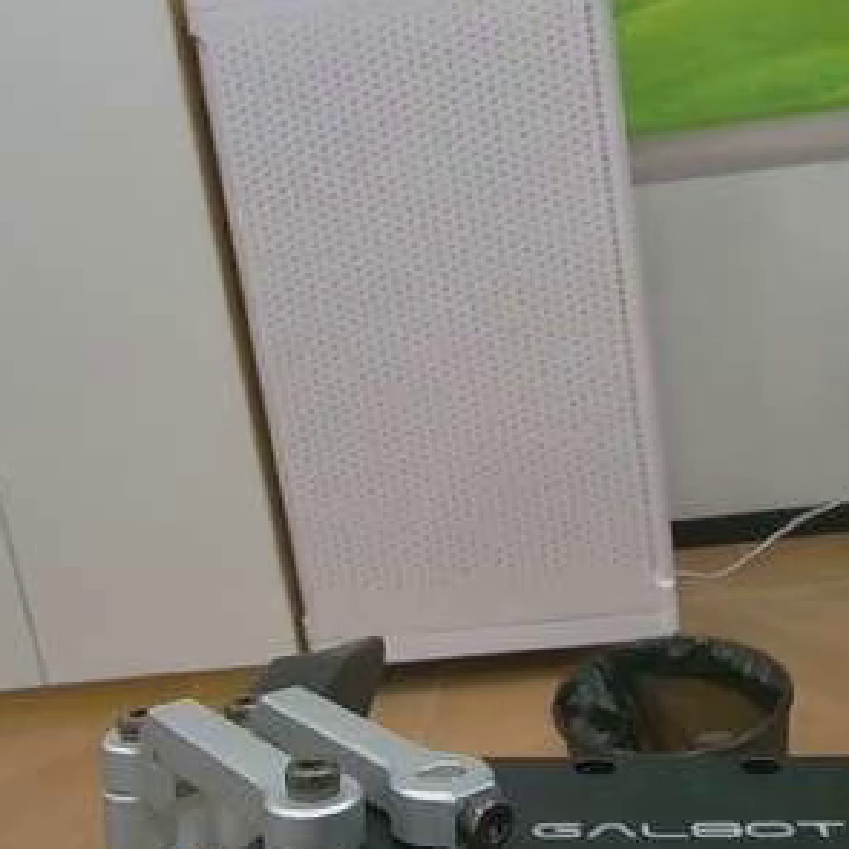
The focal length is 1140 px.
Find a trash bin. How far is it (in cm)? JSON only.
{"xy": [669, 697], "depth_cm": 119.3}
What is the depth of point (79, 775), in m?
1.548
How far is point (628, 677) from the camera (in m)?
1.179
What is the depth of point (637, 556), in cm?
164.4
